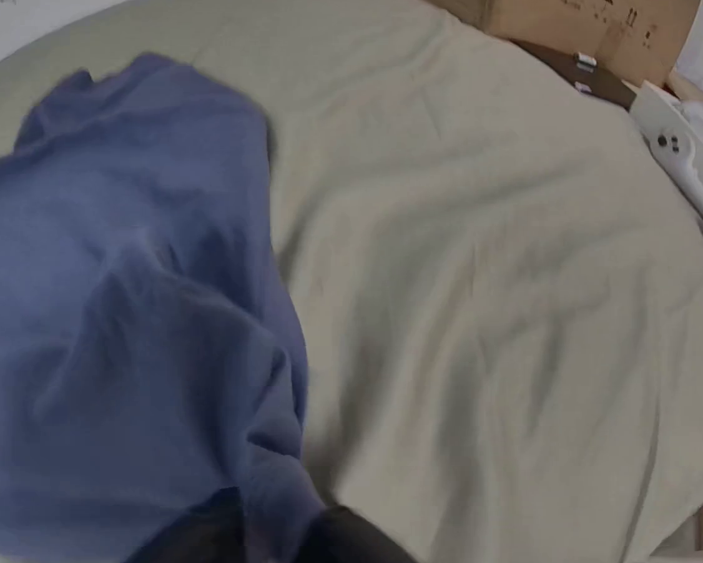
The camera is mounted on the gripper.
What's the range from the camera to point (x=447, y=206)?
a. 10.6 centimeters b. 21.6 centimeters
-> b
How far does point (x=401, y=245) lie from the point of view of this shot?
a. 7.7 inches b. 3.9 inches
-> a
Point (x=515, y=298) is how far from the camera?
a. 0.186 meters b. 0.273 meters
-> a
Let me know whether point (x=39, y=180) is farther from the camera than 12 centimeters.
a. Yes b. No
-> a
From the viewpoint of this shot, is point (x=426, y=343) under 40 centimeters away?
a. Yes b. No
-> a
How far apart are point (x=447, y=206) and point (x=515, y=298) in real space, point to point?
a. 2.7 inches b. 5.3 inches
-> a
